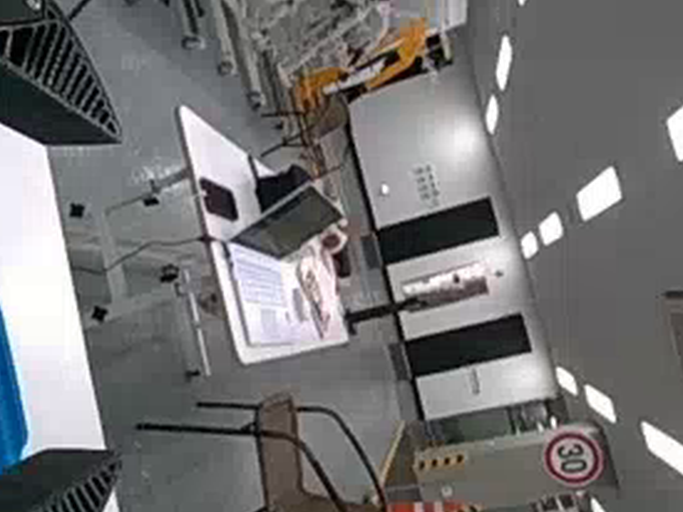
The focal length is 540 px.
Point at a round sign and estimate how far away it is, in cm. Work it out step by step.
Location: (572, 451)
Endpoints: (545, 459), (602, 459)
Span in pixels = 602 − 545 = 57 px
True span ≈ 44.9 cm
Distance = focal length × true span ÷ span in pixels = 540 × 44.9 ÷ 57 = 425.4 cm
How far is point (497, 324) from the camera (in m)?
9.500
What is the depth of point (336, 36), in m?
5.004
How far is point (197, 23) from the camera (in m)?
3.543
